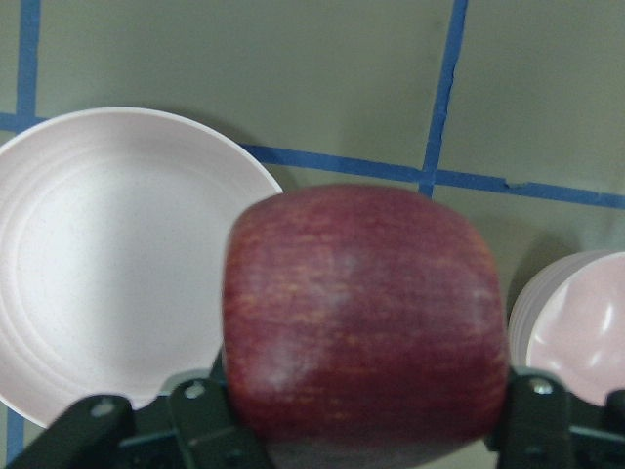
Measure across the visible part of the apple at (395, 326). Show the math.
True size ≈ 6.5 cm
Opposite edges: (223, 326), (504, 326)
Apparent size = 504 - 223 = 281 px
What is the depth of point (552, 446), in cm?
8.8
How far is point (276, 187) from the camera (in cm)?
25.7
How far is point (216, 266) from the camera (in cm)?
28.6
